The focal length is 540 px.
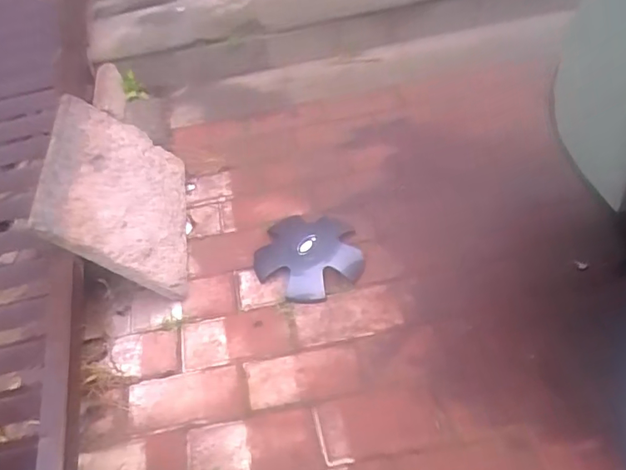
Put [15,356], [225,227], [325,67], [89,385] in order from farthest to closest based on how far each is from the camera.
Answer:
[325,67] → [225,227] → [89,385] → [15,356]

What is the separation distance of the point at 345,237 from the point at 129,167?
440 millimetres

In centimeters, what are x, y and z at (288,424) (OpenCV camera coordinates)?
(-3.8, 29.1, 82.4)

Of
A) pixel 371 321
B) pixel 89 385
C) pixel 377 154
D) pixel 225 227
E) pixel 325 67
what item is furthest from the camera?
pixel 325 67

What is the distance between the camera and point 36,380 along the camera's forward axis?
743 mm

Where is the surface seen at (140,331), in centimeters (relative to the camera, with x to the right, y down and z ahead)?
(-30.8, 17.2, 93.5)

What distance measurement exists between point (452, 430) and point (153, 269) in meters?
0.548

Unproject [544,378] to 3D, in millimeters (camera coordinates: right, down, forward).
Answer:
(362, 225, 871)

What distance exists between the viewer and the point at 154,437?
0.816 metres

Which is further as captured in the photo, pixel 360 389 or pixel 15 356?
pixel 360 389

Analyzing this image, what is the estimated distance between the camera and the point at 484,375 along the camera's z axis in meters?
0.873

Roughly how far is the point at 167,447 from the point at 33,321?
11.18 inches

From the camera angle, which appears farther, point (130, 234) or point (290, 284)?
point (290, 284)

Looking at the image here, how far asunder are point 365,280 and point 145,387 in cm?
43.5

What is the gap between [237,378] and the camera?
2.886ft

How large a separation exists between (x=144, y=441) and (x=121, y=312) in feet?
0.815

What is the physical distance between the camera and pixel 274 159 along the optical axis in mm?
1211

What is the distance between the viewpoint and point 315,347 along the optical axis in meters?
0.923

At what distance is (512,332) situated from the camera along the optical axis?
925 mm

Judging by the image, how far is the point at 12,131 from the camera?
1.136m

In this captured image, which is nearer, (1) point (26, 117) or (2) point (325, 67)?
(1) point (26, 117)

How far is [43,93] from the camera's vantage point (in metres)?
1.170

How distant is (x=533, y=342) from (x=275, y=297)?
1.448 feet
